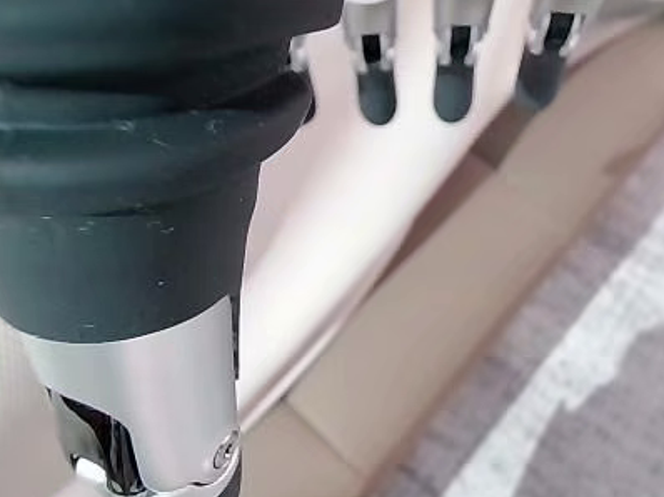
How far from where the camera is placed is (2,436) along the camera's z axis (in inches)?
9.87

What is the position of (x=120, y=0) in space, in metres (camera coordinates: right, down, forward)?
(-0.017, -0.020, 0.044)

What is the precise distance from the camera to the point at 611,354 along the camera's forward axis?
551 mm

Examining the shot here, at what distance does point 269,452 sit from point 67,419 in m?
0.290

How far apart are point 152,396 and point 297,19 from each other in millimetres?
47

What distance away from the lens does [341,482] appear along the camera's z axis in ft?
1.109

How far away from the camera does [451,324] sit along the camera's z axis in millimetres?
358

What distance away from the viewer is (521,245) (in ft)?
1.227

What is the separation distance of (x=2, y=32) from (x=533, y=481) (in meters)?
0.580

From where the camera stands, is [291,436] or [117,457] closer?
[117,457]

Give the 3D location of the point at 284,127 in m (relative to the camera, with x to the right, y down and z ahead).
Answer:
(-0.006, -0.015, 0.065)

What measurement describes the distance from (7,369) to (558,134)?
0.379 meters

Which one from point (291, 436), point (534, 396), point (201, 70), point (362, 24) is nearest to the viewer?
point (201, 70)

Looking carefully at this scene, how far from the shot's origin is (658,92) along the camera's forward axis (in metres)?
0.414

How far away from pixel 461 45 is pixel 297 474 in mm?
278

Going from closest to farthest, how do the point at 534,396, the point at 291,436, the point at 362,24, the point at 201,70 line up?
the point at 201,70, the point at 362,24, the point at 291,436, the point at 534,396

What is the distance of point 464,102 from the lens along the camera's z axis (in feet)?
0.560

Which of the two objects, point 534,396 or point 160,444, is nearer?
point 160,444

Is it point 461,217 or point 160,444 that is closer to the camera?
point 160,444

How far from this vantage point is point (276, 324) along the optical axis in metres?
0.318

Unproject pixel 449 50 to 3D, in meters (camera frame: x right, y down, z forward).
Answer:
(0.036, -0.059, 0.154)

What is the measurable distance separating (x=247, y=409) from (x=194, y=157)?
29.9 centimetres

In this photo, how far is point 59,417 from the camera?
0.066 metres
